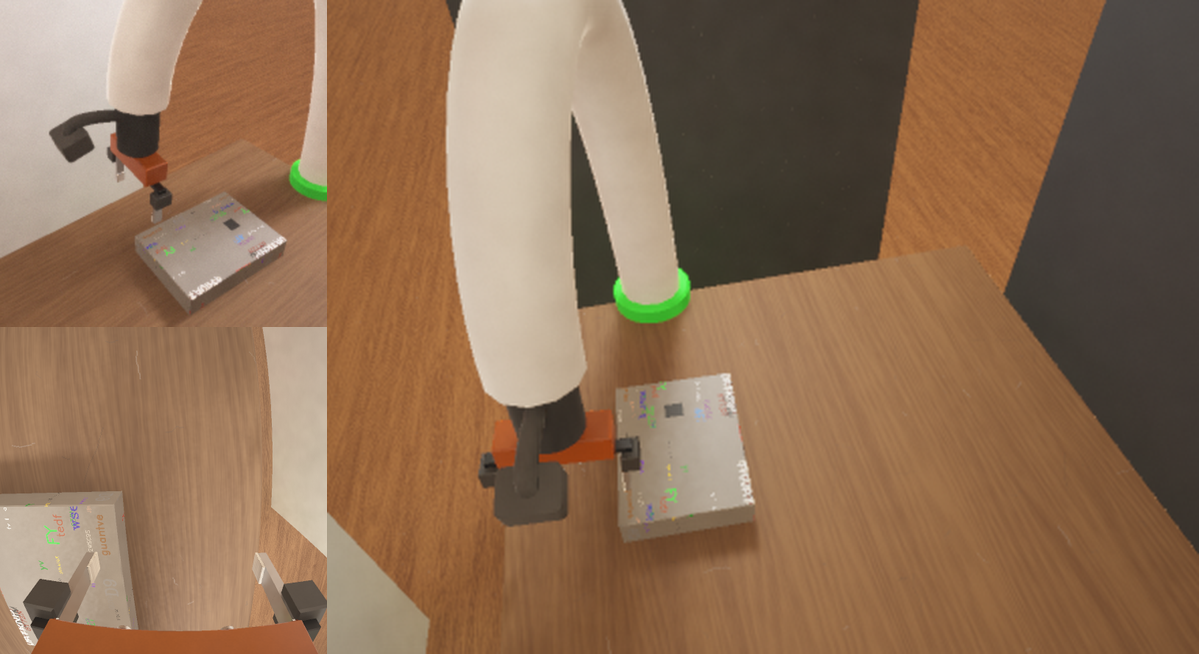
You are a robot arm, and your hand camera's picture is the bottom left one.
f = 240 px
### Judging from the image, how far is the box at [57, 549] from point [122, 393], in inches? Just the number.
4.5

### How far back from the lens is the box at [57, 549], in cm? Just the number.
15.0

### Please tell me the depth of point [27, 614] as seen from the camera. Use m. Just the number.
0.170

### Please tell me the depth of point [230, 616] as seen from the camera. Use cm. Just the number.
20.3

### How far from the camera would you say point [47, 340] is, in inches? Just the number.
5.4

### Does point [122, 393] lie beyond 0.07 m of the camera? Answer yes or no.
Yes

